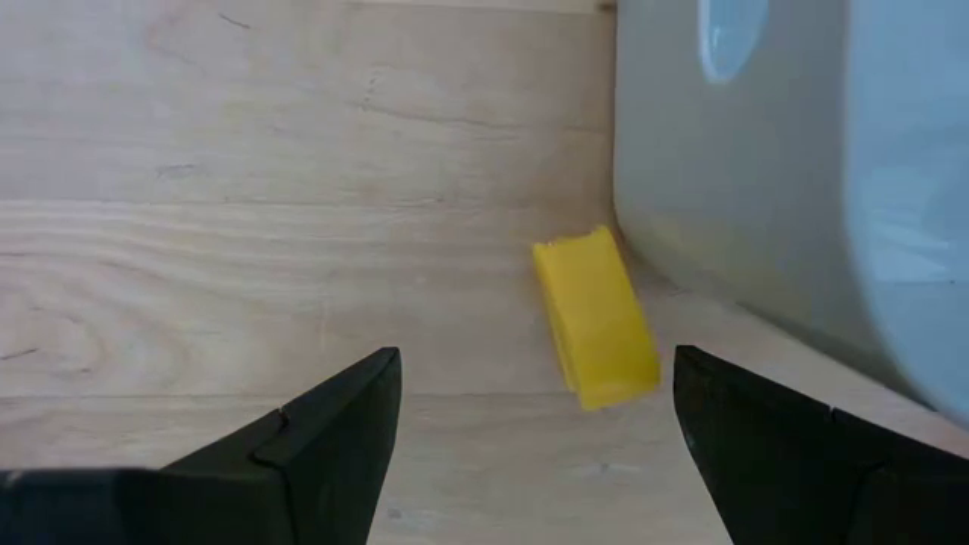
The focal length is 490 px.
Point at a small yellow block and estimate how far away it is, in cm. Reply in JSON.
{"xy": [594, 320], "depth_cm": 10.6}
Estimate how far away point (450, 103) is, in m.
0.12
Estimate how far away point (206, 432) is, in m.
0.12
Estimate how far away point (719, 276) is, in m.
0.07
